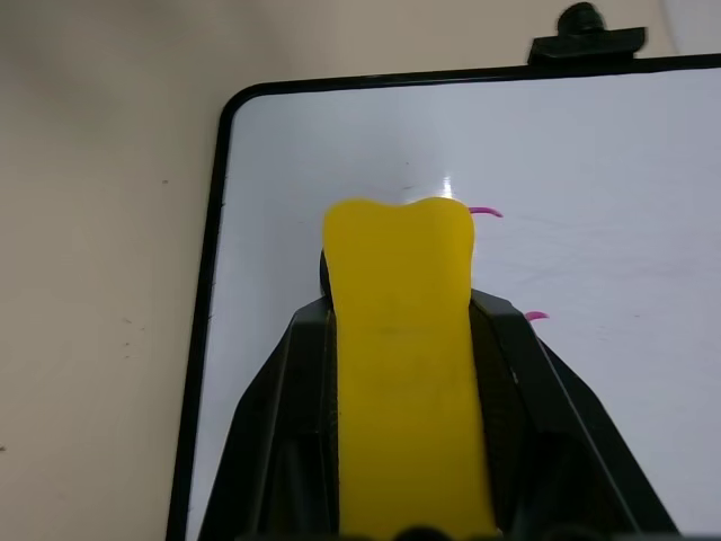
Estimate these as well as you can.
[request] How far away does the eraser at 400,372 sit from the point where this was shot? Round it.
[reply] Approximately 8 centimeters
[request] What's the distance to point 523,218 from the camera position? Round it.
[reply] Approximately 12 centimeters
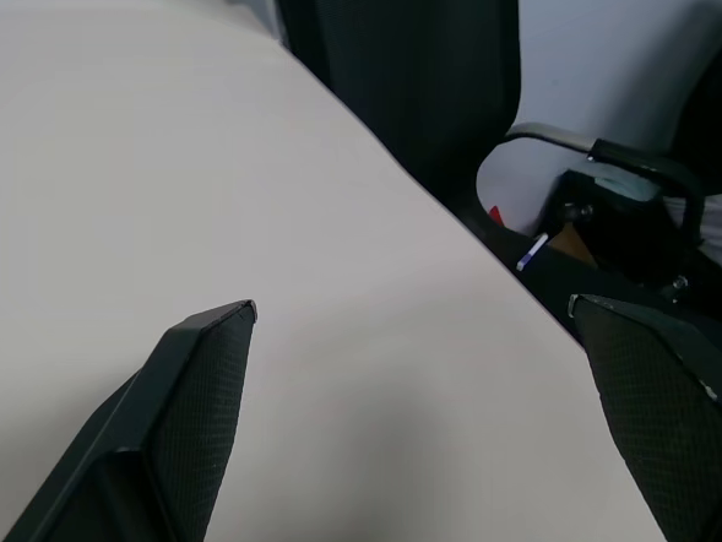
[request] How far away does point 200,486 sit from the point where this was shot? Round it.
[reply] Approximately 7 centimeters
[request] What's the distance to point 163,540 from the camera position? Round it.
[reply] Approximately 7 centimeters
